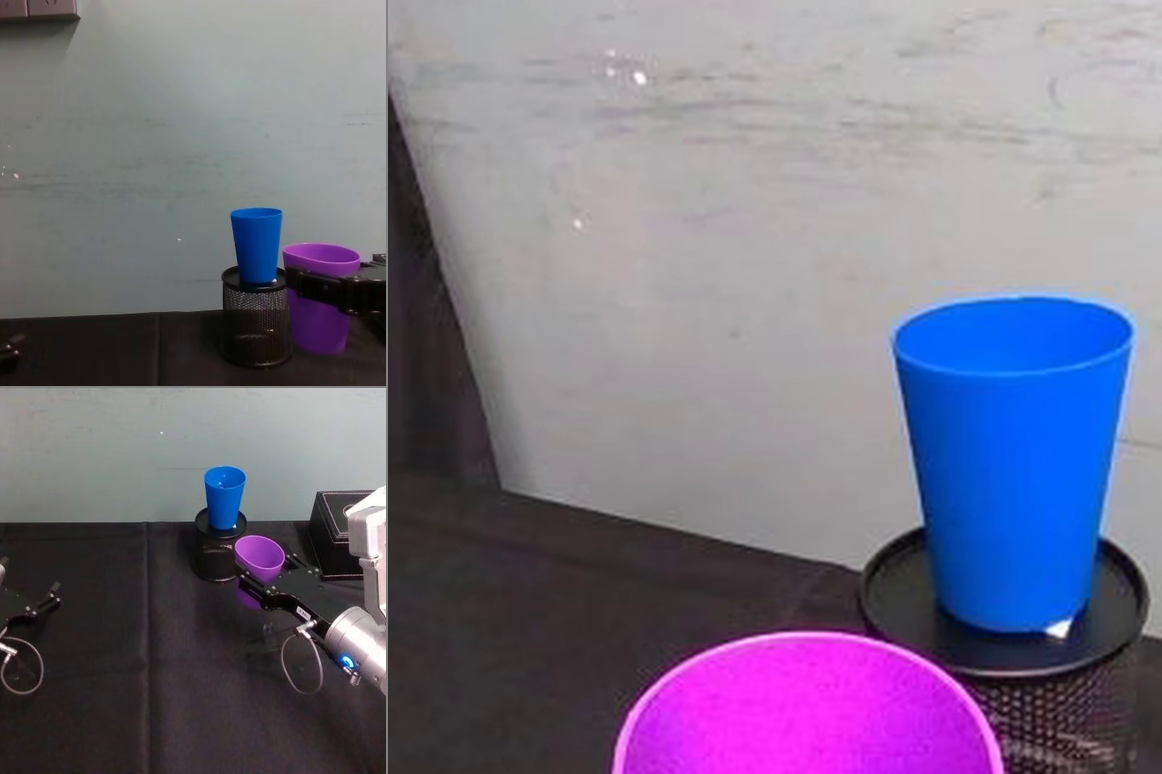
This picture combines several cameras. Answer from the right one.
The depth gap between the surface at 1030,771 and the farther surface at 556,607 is 208 millimetres.
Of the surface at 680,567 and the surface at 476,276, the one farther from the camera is the surface at 476,276.
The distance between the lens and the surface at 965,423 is 287 millimetres.
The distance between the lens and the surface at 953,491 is 300 millimetres.
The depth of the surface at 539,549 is 574 millimetres.
